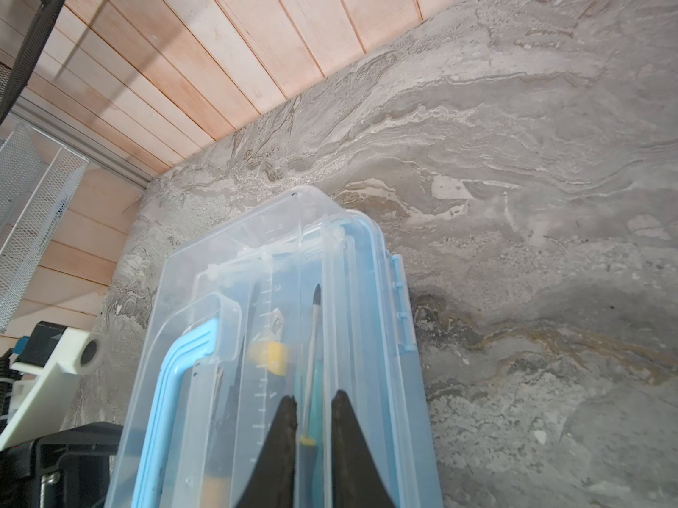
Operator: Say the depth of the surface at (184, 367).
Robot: About 5.6 inches from the camera.
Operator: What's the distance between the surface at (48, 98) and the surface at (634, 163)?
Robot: Roughly 34.1 inches in a straight line.
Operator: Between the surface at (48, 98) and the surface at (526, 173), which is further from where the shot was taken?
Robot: That would be the surface at (48, 98).
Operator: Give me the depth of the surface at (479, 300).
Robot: 8.0 inches or so.
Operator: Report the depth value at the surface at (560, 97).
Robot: It's roughly 8.9 inches from the lens.
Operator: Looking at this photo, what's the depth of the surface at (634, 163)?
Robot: Approximately 7.5 inches.
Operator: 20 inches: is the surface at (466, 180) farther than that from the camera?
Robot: No
